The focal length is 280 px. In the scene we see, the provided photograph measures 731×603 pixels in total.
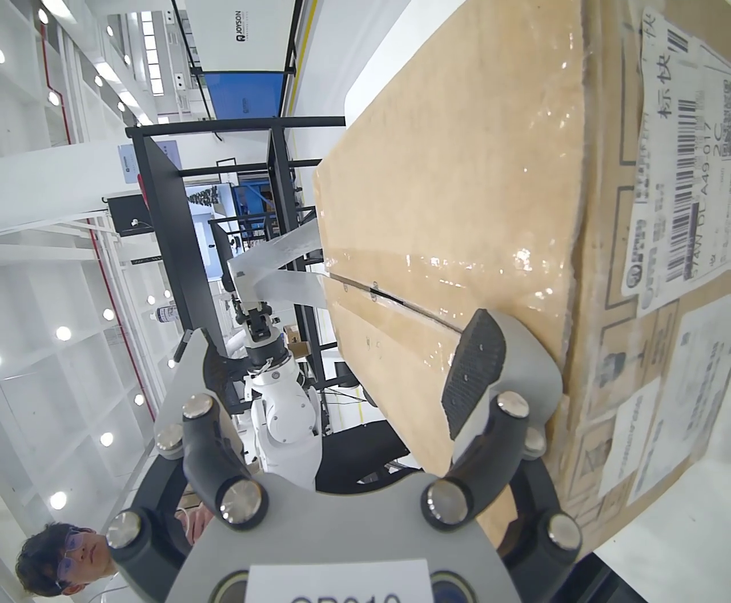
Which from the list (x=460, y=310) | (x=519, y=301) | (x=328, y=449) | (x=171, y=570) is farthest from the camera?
(x=328, y=449)

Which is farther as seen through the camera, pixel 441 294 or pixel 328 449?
pixel 328 449

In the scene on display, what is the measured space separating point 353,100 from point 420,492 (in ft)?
2.242

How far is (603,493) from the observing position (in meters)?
0.098

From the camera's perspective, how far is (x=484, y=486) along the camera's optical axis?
0.062 metres

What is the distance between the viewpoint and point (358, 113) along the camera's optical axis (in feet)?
1.805

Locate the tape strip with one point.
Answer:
(268, 263)

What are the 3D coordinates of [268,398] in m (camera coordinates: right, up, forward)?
(-0.133, -0.143, 0.435)

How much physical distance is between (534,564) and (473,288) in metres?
0.080

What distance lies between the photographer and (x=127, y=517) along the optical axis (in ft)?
0.210

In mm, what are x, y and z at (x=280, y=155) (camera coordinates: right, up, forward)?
(-199, 406, 733)

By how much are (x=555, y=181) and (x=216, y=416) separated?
0.115m

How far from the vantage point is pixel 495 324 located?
0.086 metres

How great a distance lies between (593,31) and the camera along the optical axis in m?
0.067

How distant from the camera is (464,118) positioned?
0.295 feet

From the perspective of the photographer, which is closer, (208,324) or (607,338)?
(607,338)

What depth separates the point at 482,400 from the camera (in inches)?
2.97

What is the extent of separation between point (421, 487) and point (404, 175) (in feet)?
0.403
